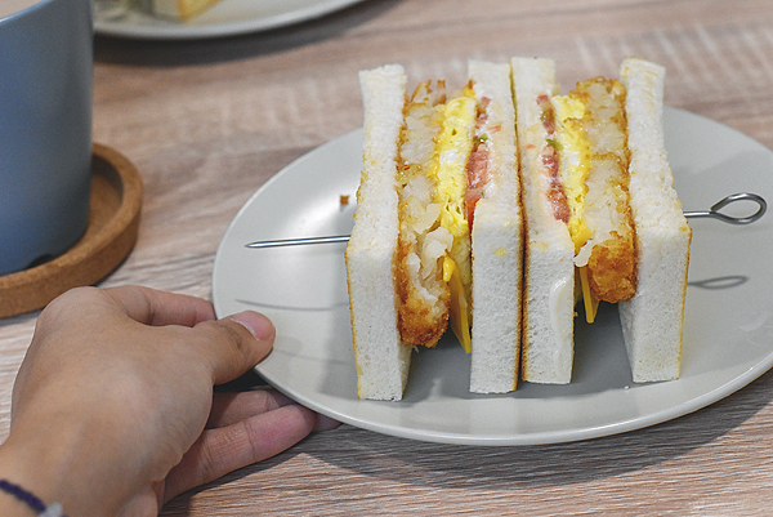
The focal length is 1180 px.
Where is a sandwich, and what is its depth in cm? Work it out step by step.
Position in the image: (436, 228)
Endpoints: (400, 399), (441, 81)
Span in the image = √((441 - 400)² + (399 - 81)²) = 321 px
Real span ≈ 11.4 cm
Distance = focal length × real span / span in the image = 1180 × 11.4 / 321 = 41.9 cm
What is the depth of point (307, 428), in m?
0.416
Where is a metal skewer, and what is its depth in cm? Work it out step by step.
Position in the image: (689, 215)
Endpoints: (245, 246), (767, 208)
Span in the image = √((767 - 245)² + (246 - 208)²) = 523 px
Real span ≈ 19.6 cm
Distance = focal length × real span / span in the image = 1180 × 19.6 / 523 = 44.2 cm
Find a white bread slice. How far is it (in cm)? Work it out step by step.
Position in the image: (379, 243)
Endpoints: (376, 397), (381, 67)
Span in the image = √((381 - 376)² + (397 - 67)²) = 330 px
Real span ≈ 11.5 cm
Distance = focal length × real span / span in the image = 1180 × 11.5 / 330 = 41.1 cm
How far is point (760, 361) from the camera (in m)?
0.399
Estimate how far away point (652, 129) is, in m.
0.453
